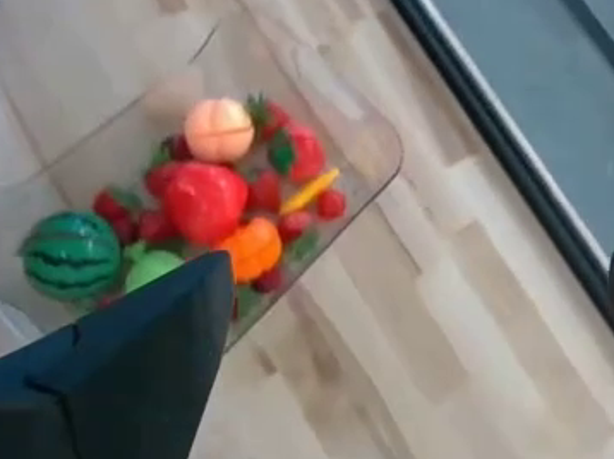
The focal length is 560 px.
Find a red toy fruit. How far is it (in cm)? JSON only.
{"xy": [206, 189], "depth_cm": 40.1}
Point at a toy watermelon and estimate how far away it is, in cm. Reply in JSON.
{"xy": [69, 252], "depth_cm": 36.3}
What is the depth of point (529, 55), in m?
1.711
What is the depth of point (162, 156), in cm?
43.4
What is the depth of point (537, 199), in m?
0.529
